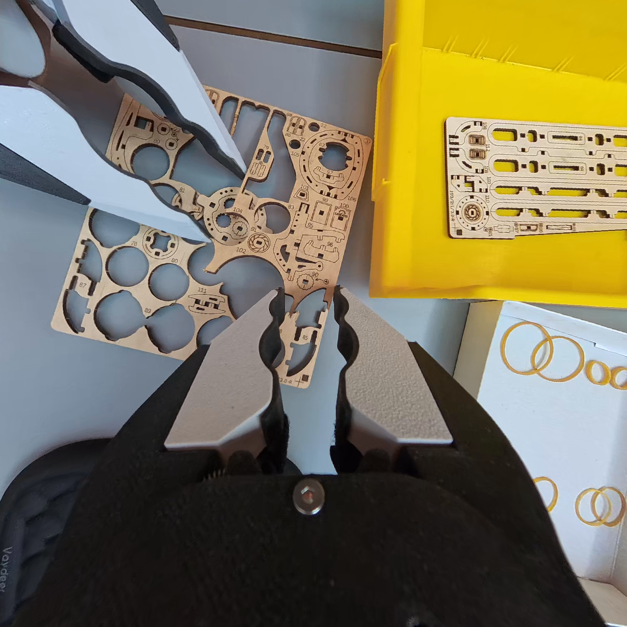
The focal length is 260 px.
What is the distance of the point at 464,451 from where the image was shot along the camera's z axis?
6.1 centimetres

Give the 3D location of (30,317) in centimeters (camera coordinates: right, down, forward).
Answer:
(-17.9, 0.2, 16.6)

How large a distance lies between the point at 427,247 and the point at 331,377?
0.384ft

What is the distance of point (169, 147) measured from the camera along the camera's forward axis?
6.85 inches

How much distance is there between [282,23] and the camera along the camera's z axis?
0.647ft

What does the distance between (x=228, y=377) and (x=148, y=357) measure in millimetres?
125

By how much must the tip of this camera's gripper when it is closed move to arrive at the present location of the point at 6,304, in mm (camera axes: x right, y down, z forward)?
(-191, 8, 12)

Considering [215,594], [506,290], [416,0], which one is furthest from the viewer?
[416,0]

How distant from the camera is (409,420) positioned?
0.068 m

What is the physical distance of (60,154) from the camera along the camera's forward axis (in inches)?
4.23

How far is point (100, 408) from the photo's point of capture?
170 millimetres

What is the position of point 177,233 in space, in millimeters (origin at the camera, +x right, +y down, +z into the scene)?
(-81, -48, 156)

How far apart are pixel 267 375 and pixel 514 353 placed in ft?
0.679

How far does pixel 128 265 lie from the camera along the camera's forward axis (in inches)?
6.79

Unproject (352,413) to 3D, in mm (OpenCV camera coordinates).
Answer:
(10, 27, 70)

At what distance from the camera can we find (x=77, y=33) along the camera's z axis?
0.325ft

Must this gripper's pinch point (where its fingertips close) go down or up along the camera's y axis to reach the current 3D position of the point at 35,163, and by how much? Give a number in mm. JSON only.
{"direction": "up", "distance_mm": 46}

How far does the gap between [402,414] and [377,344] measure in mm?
29

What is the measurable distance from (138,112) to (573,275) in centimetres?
33.6

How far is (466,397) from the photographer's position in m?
0.074

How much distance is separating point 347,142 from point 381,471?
19.9cm

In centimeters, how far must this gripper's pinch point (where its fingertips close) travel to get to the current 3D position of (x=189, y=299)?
8.3

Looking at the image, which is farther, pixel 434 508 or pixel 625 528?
pixel 625 528

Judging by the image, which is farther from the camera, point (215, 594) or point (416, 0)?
point (416, 0)

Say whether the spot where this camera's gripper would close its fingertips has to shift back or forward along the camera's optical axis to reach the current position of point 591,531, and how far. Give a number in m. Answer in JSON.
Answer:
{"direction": "forward", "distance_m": 0.052}

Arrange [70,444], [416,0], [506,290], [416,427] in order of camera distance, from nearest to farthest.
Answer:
1. [416,427]
2. [506,290]
3. [416,0]
4. [70,444]

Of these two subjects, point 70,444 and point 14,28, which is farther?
point 70,444
